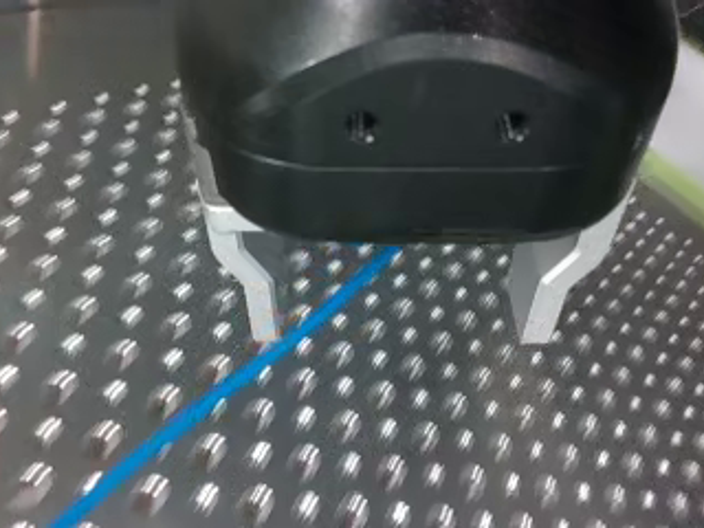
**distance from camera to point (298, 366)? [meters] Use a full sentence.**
The distance from the camera to point (298, 366) is 0.219 m.

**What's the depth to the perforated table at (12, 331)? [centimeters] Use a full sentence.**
The perforated table at (12, 331) appears at a camera distance of 19.0 cm.

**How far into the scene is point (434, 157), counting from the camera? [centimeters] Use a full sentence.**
The camera is separated from point (434, 157) by 8.8 cm.

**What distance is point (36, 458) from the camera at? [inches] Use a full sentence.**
From the viewpoint of this photo, point (36, 458) is 6.6 in away.

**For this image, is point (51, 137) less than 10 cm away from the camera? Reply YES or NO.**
NO

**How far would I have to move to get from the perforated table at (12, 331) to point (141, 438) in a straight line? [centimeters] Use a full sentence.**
Measured point to point, the perforated table at (12, 331) and point (141, 438) are 4.9 cm apart.

